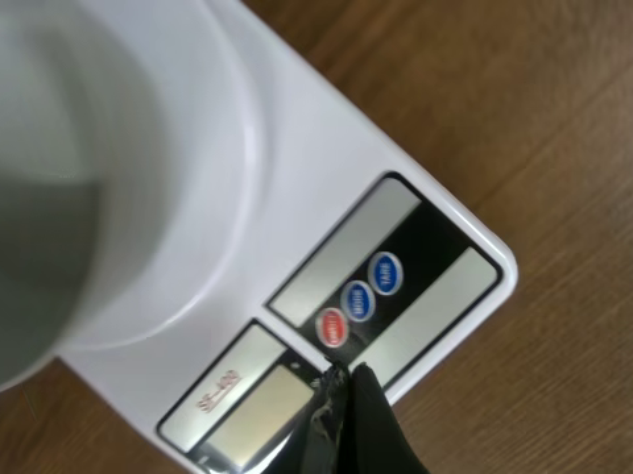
Range to the spot at [475, 267]?
(a) 3.2 centimeters (b) 6.7 centimeters (c) 14.3 centimeters
-> c
distance from camera to the spot at [193, 191]?
(a) 3.0 centimeters (b) 6.5 centimeters (c) 13.9 centimeters
-> c
is the spot at [169, 385] closer than 11 centimeters to the camera
(a) No (b) Yes
-> a
